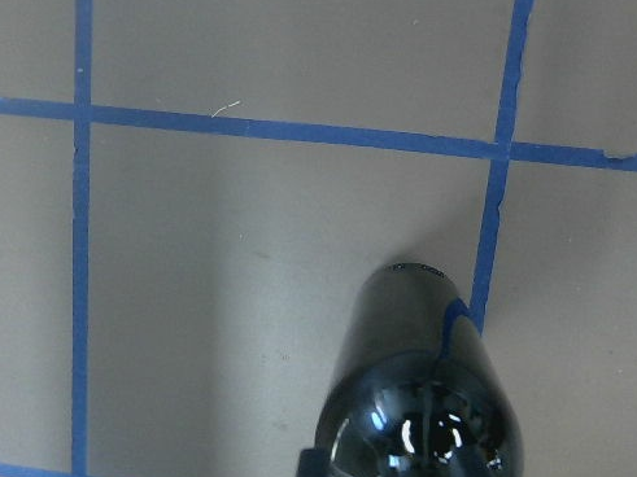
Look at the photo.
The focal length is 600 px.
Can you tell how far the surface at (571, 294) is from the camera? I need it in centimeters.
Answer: It's roughly 33.3 centimeters from the lens.
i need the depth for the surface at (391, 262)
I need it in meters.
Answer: Approximately 0.346 meters.
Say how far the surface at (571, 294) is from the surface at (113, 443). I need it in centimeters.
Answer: Somewhere around 30.1 centimeters.
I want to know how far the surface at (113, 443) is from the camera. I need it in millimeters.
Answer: 392 millimeters.
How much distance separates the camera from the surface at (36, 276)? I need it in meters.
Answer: Estimated at 0.381 meters.
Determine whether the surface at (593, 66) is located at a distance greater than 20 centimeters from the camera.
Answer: yes
